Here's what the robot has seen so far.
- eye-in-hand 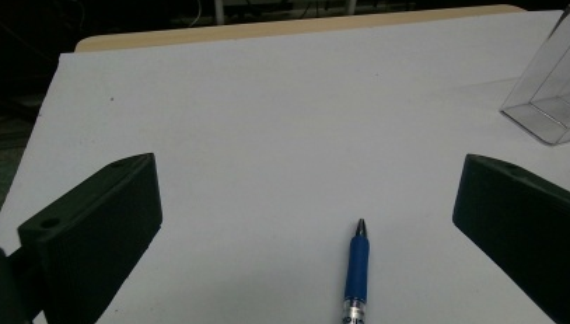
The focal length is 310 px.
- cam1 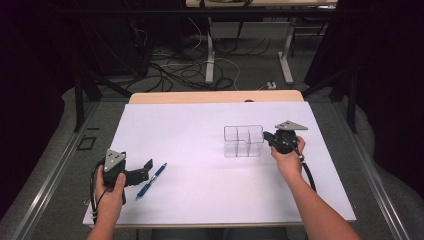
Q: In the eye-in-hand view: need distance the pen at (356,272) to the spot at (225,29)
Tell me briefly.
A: About 40.5 cm apart.
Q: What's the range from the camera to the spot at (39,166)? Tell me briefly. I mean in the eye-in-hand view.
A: Somewhere near 22.5 cm.
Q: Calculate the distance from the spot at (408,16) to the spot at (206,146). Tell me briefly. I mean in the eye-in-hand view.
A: Approximately 46.3 cm.
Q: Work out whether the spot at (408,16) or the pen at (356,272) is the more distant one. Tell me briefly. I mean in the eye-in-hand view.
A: Looks like the spot at (408,16).
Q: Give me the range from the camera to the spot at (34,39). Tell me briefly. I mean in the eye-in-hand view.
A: It's roughly 106.7 cm from the lens.
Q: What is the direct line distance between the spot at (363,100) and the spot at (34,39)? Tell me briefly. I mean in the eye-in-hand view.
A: That's roughly 127.8 cm.
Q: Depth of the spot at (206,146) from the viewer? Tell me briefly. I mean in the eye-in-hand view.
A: Estimated at 25.0 cm.
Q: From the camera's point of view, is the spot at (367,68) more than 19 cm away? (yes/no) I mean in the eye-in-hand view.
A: yes
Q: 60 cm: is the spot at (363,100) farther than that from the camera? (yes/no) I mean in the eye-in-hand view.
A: no
